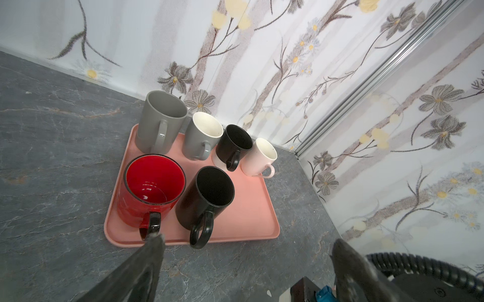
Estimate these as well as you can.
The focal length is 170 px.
**If you spun the picture half a turn, which of the handle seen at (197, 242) or the cream mug would sit lower in the frame?
A: the cream mug
B: the handle**
A: the cream mug

**If a depth cutoff kept only the closer of the cream mug and the handle, would the cream mug be kept?
A: yes
B: no**
B: no

**Which side of the cream mug is its far side from the gripper, left or right, as the camera sees it?
A: left
B: right**
B: right

**If a point cloud filter discards everything nearer than a cutoff distance, which of the cream mug or the handle could survive while the other is cut?
A: the handle
B: the cream mug**
B: the cream mug

**Tearing strips off a print of this image starting at its bottom, which of the cream mug or the handle is torn away first?
A: the handle
B: the cream mug**
A: the handle

